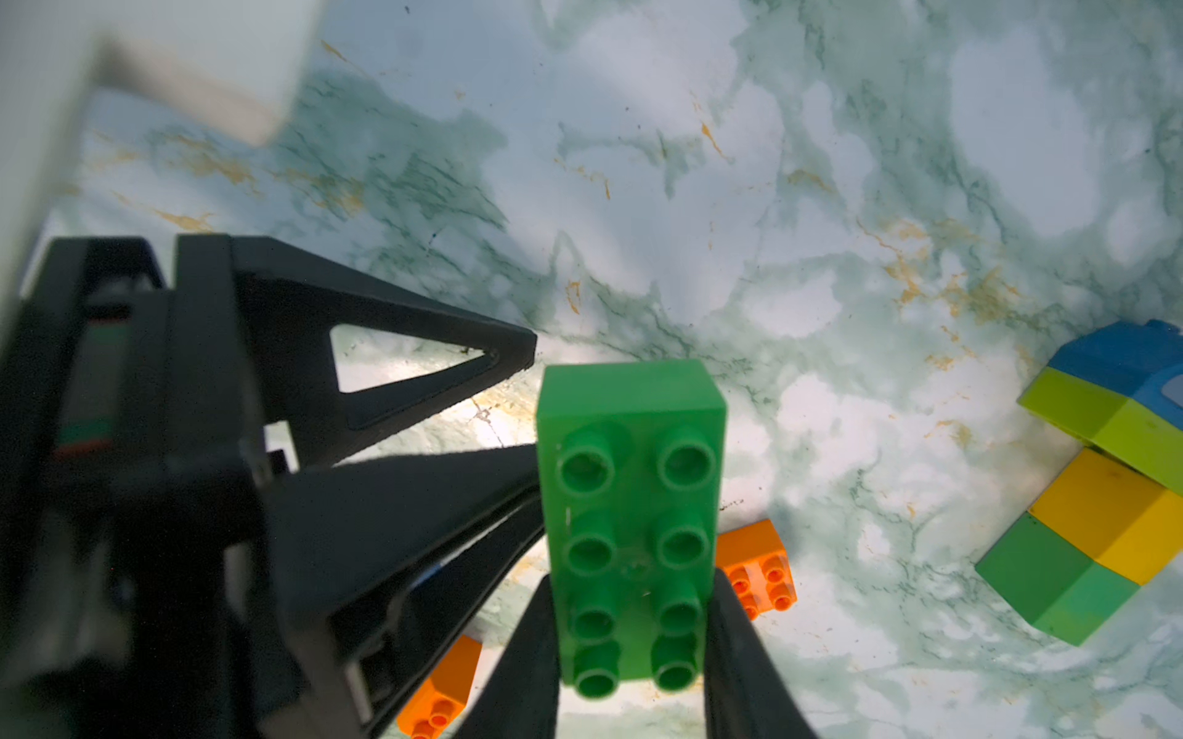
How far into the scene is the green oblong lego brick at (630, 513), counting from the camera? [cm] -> 7.4 centimeters
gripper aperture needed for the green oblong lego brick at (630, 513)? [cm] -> 3.1 centimeters
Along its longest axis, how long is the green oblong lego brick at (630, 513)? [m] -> 0.063 meters
